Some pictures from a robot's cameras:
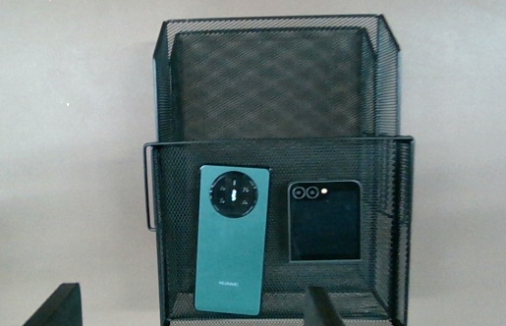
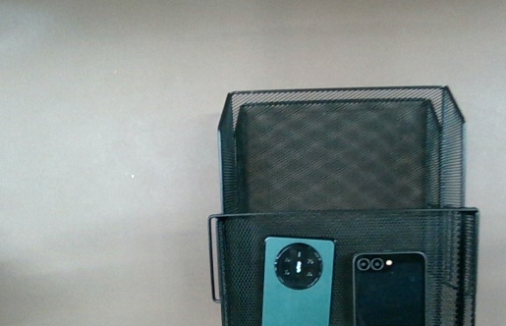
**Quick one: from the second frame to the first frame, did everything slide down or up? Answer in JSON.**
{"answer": "up"}

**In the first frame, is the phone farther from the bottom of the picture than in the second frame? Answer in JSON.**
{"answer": "yes"}

